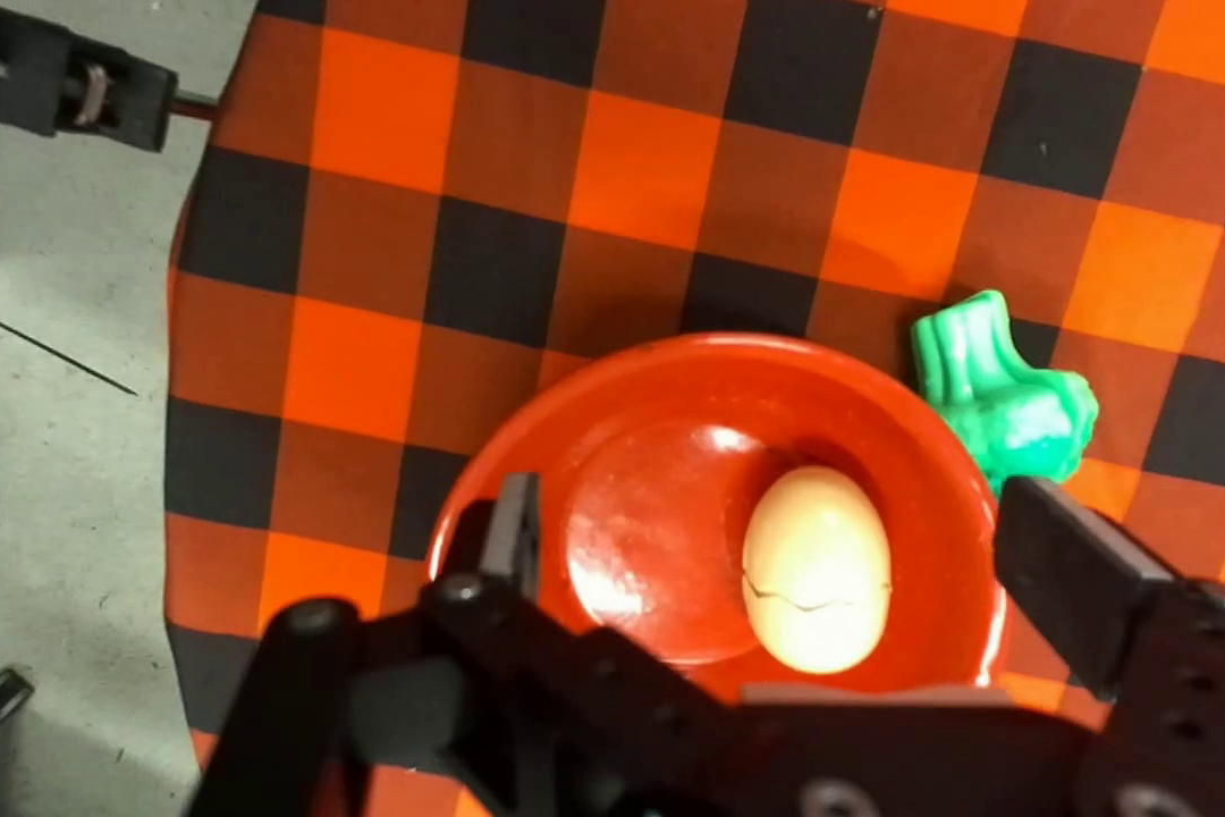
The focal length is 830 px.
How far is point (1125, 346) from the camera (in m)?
0.27
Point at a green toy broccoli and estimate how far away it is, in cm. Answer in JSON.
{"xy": [1015, 415], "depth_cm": 22.7}
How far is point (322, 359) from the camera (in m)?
0.27
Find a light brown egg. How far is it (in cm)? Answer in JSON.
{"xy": [818, 567], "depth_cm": 24.3}
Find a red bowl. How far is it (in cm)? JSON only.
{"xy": [642, 511], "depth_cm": 28.3}
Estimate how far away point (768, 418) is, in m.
0.26
